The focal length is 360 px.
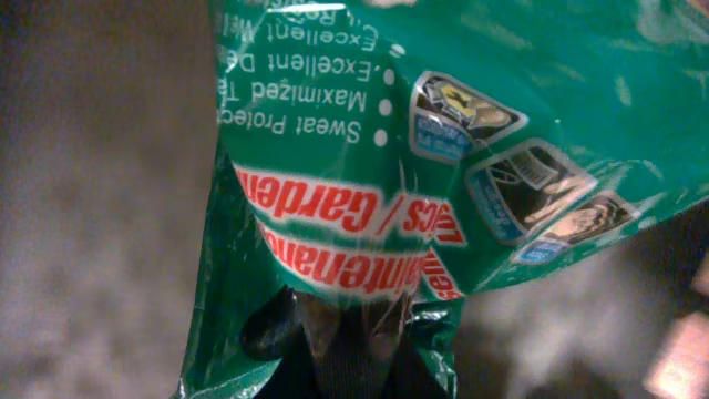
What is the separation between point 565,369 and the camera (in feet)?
0.441

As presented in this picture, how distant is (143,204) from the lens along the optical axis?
0.135 m

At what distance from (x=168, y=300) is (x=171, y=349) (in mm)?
21

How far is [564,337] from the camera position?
0.133 meters

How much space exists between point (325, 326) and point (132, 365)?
0.129 m

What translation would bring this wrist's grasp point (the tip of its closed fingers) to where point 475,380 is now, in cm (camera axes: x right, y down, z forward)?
(4.8, 3.6, 4.4)

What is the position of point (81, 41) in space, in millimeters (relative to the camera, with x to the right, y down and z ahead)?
(-95, -55, 124)

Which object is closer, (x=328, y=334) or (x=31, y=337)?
(x=328, y=334)

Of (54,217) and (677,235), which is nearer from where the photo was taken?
(677,235)

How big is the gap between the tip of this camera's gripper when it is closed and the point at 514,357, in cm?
7.8

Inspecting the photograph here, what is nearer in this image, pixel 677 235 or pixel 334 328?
pixel 334 328

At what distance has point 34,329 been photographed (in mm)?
146

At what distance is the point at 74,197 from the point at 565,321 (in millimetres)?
190

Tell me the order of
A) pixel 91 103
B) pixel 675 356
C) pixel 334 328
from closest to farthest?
pixel 334 328
pixel 675 356
pixel 91 103

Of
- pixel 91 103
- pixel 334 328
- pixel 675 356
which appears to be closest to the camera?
pixel 334 328

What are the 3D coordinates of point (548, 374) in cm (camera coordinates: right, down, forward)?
(7.4, 6.6, 13.6)

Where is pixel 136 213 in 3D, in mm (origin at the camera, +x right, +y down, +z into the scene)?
(-83, 5, 136)

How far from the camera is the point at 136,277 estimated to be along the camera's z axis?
0.141 m

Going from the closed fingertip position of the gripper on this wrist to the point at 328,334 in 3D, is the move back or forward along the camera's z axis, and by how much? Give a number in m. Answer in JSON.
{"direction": "back", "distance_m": 0.029}

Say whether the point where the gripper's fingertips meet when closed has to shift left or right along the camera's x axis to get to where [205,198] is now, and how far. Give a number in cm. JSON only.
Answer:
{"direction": "left", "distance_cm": 5.5}

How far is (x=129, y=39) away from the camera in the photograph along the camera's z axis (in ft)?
0.407

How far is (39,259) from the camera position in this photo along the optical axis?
5.50 inches

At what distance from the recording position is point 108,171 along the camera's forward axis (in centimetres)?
13.3

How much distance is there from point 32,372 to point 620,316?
233mm

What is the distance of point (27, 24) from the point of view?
0.403 feet

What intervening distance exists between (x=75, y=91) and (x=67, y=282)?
2.95 inches
